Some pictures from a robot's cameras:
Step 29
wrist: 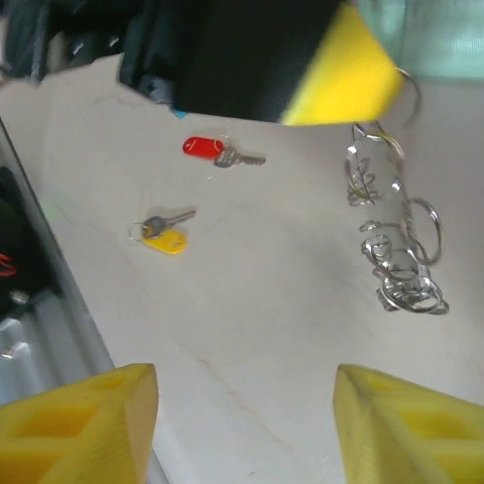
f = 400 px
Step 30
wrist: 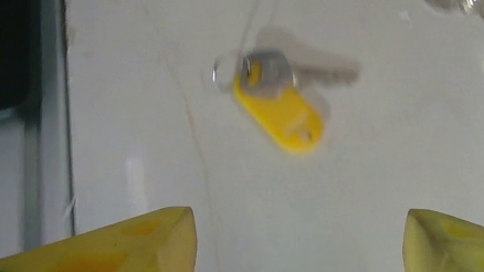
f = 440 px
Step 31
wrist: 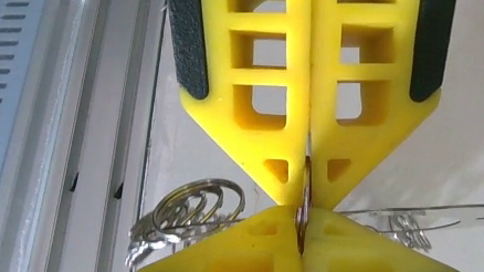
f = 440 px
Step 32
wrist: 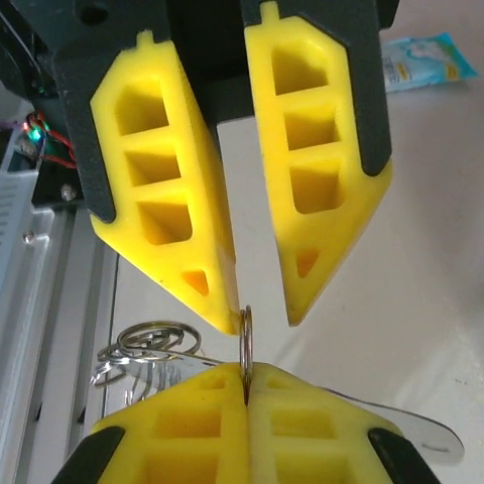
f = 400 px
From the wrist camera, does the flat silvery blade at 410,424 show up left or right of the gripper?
Right
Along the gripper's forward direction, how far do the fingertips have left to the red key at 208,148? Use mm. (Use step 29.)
About 339 mm
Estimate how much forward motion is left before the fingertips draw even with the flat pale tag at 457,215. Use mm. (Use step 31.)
About 124 mm
